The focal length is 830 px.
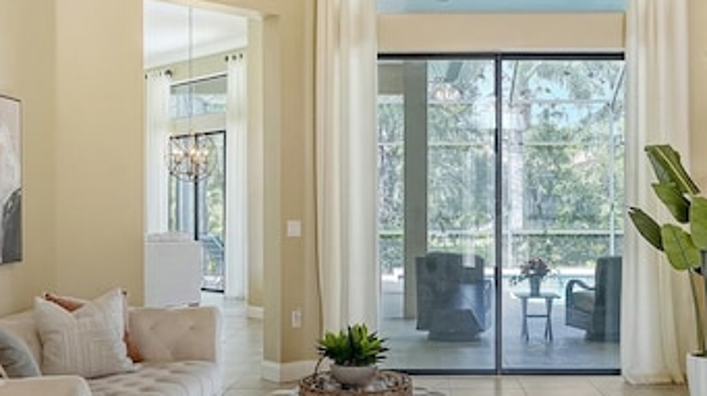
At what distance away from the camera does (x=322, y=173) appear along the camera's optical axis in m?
6.62

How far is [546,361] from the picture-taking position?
6.89 m

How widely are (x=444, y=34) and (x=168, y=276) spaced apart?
2961 mm

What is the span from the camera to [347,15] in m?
6.64

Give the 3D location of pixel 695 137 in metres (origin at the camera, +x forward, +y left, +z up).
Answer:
(6.48, -2.73, 0.48)

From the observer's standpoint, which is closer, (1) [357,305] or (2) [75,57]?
(2) [75,57]

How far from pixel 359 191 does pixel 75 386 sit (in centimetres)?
384

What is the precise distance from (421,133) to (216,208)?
6.54 meters

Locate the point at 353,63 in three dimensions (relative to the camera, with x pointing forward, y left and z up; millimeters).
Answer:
(6670, -6, 1072)

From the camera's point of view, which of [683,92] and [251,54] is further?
[251,54]

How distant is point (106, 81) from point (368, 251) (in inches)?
91.8

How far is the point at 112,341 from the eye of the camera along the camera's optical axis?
460 cm

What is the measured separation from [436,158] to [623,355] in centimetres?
221

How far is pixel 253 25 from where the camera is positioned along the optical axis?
8.95m

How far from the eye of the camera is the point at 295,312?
6.66 meters

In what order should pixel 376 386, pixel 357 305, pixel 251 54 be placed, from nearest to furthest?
pixel 376 386, pixel 357 305, pixel 251 54

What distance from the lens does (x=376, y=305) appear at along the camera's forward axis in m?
6.69

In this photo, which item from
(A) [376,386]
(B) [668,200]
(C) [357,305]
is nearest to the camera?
(A) [376,386]

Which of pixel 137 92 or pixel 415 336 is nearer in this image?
pixel 137 92

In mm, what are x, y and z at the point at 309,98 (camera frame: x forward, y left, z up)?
(6705, 341, 793)

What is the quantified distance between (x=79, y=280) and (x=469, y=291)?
3107mm

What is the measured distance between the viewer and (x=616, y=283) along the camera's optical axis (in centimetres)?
683

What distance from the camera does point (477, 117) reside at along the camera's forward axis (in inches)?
272
